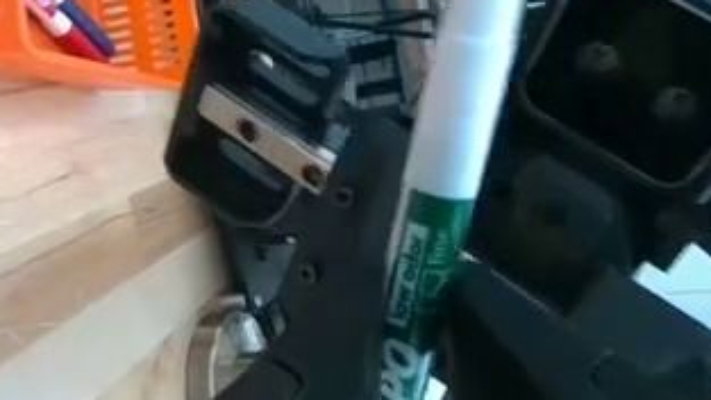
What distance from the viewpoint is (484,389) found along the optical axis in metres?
0.086

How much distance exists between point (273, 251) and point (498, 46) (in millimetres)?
466

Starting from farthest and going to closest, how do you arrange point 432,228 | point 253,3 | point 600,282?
point 253,3 > point 600,282 > point 432,228

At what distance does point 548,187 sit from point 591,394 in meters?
0.105

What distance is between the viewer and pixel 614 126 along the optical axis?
16.0cm

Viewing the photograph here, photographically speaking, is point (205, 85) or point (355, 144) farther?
point (205, 85)

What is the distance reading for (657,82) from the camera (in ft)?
0.496

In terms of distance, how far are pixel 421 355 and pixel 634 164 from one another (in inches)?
3.48

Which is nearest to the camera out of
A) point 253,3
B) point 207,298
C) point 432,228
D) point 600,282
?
point 432,228

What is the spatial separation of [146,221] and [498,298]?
0.370 metres

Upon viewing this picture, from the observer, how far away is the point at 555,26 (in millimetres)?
154

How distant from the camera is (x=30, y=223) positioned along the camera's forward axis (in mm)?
338

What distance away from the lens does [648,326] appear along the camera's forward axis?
143mm

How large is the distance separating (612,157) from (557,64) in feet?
0.081

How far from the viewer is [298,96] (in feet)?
0.599

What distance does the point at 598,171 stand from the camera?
0.166m

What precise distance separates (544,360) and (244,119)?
12.5 centimetres

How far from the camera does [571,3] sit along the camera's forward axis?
0.493 ft

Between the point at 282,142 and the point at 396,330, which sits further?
the point at 282,142

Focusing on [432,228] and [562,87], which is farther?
[562,87]

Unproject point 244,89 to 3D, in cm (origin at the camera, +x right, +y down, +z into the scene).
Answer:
(-2.8, -2.8, 18.7)

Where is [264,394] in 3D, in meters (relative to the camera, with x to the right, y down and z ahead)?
(-0.008, 0.017, 0.067)

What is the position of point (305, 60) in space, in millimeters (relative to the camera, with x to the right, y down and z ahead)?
(-12, -33, 173)
